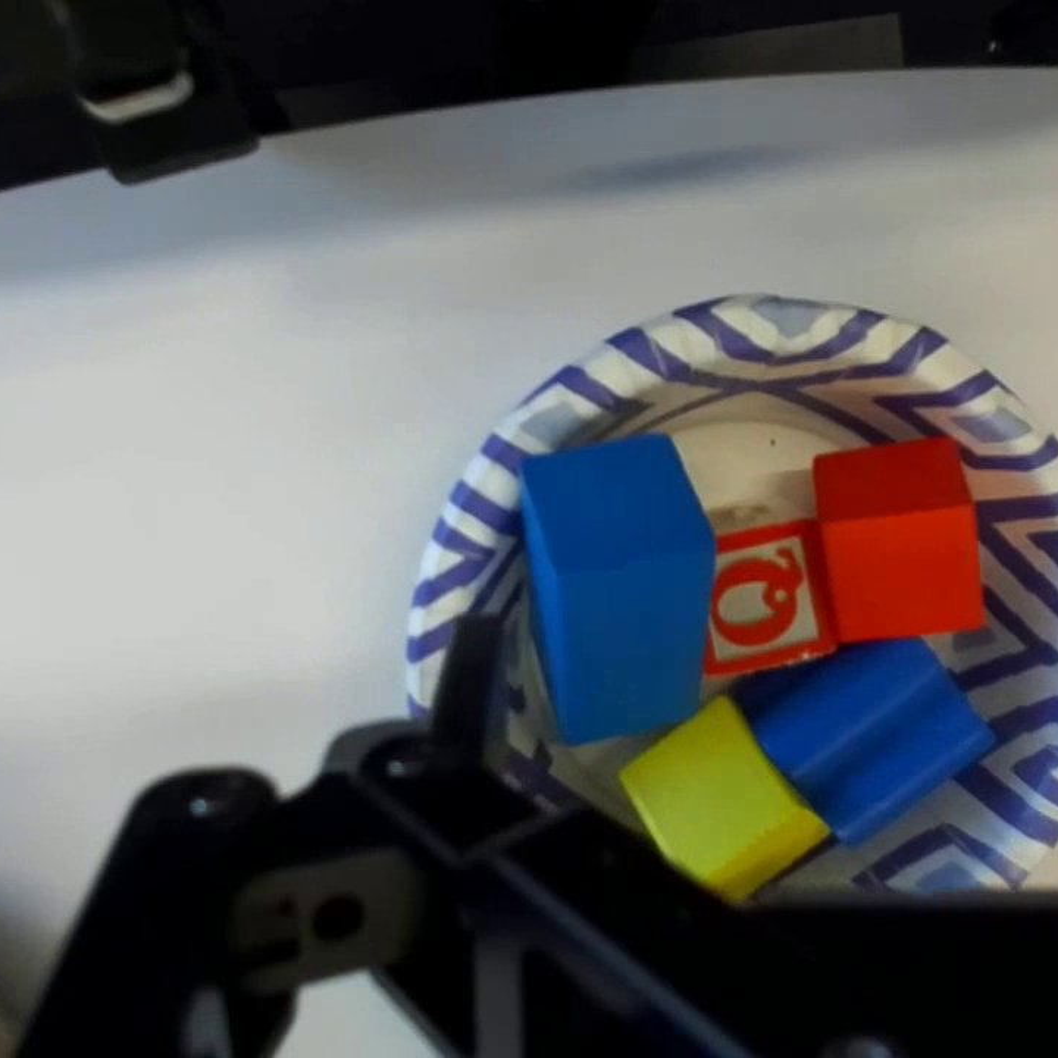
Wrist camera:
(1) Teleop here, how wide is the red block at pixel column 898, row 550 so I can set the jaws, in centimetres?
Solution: 3.4 centimetres
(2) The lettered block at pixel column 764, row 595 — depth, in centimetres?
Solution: 24.0 centimetres
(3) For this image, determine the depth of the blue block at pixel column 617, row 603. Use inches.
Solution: 8.4 inches
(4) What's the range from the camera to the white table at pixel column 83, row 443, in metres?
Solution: 0.239 metres
